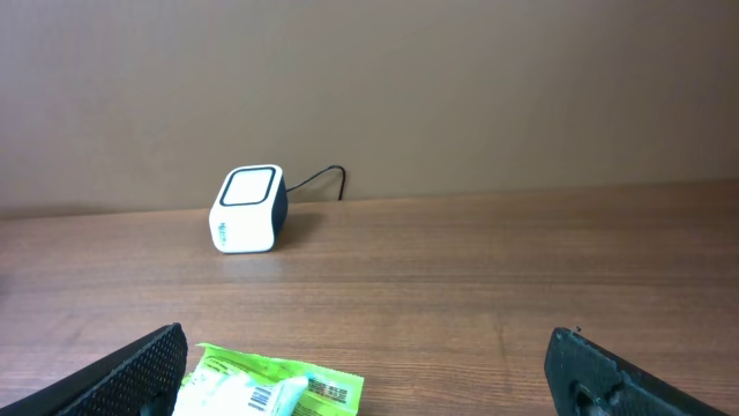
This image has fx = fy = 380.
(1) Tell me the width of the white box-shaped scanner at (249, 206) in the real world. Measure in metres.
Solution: 0.104 metres.
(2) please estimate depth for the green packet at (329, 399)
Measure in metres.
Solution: 0.265 metres.
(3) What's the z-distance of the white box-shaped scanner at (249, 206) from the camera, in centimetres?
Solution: 50.4 centimetres.
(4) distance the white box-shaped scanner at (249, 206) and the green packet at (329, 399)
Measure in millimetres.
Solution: 304 millimetres.
